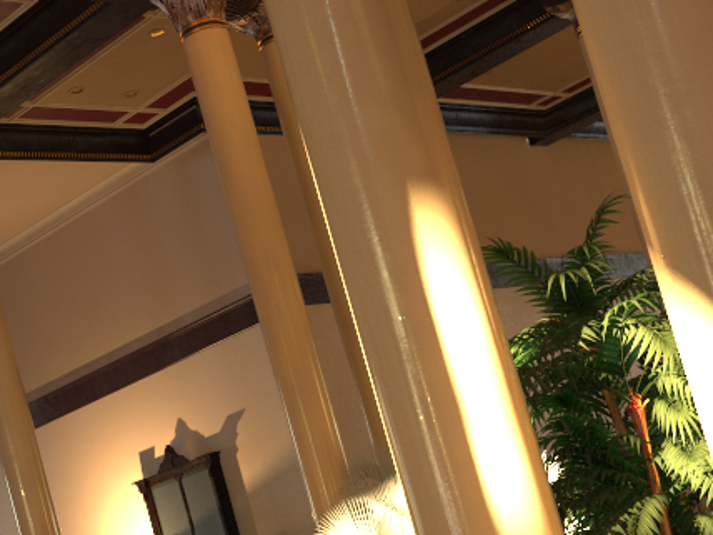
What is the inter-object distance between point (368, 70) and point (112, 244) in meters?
13.6

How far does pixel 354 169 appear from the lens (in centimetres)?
355

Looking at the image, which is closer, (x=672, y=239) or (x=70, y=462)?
(x=672, y=239)

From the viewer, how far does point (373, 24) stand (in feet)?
11.8

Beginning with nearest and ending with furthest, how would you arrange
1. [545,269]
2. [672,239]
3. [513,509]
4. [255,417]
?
[672,239]
[513,509]
[545,269]
[255,417]

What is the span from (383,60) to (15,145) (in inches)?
430

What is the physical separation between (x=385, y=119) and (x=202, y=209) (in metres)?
12.5

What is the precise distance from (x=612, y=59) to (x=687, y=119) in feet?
0.73

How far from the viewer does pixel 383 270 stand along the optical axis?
3495 mm

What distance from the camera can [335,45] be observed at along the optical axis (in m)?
3.59

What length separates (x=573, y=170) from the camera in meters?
20.1

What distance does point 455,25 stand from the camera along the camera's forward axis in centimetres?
1497

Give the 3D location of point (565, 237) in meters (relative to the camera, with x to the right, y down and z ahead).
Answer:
(2.77, -0.37, 19.33)

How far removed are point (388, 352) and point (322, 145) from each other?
0.54 meters

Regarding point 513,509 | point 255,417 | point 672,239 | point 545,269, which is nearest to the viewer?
point 672,239

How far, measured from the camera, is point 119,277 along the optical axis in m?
16.8

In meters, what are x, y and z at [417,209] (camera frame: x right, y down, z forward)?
(0.15, -0.14, 3.51)

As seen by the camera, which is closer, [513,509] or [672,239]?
[672,239]

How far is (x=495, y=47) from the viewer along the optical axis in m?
15.1

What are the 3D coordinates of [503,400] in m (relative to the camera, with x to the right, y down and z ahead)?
(0.36, 0.32, 3.45)

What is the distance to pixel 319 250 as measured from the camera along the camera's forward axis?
36.5ft

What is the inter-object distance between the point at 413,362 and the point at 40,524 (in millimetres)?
9479

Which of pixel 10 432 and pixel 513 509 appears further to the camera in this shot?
pixel 10 432
